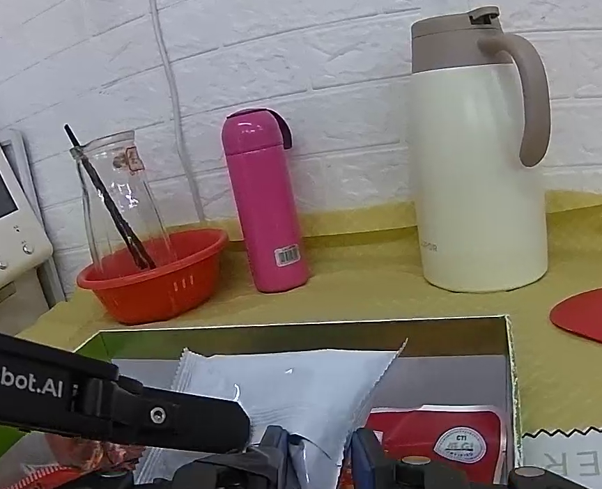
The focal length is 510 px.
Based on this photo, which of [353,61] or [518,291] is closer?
[518,291]

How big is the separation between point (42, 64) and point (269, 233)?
46.3 centimetres

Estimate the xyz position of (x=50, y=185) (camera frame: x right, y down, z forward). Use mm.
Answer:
(-389, -101, 744)

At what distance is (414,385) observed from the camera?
280 mm

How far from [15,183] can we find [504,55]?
696 mm

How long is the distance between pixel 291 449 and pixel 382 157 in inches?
18.93

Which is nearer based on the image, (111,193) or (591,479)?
(591,479)

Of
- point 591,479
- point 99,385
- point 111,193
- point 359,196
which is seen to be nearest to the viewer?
point 99,385

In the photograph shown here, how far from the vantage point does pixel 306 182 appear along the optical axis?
2.030 feet

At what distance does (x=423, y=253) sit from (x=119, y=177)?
0.336 m

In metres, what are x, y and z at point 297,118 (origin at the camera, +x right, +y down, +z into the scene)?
(-0.005, -0.148, 0.598)

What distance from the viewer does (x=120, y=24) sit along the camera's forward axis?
2.058ft

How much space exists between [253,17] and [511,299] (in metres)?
0.424

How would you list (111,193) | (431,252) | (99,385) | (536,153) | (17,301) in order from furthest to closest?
(17,301) > (111,193) > (431,252) > (536,153) > (99,385)

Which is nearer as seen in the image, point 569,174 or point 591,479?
point 591,479

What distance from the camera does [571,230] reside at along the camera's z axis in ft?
1.662

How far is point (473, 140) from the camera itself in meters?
0.430

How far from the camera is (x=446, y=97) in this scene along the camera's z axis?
43.5 centimetres

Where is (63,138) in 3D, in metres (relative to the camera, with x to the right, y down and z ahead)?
(-0.353, -0.165, 0.710)

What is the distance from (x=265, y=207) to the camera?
54.8cm

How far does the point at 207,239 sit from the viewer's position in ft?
2.093

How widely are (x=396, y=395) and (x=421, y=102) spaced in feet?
0.930

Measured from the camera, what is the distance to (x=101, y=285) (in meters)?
0.514
